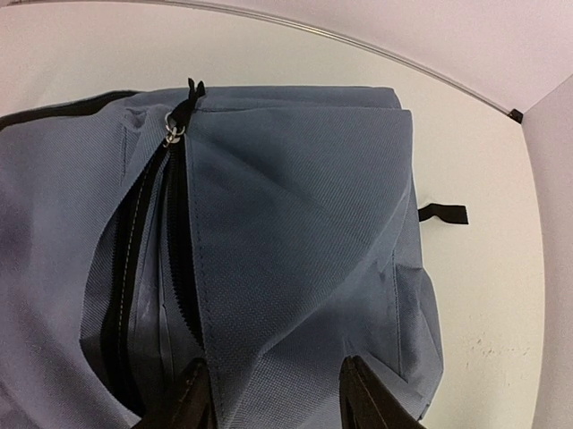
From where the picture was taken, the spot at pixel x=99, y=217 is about 15.9 centimeters away.
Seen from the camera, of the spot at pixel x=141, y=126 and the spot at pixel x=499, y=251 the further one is the spot at pixel x=499, y=251.
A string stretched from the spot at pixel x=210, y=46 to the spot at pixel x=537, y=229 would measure 57.4 centimeters.
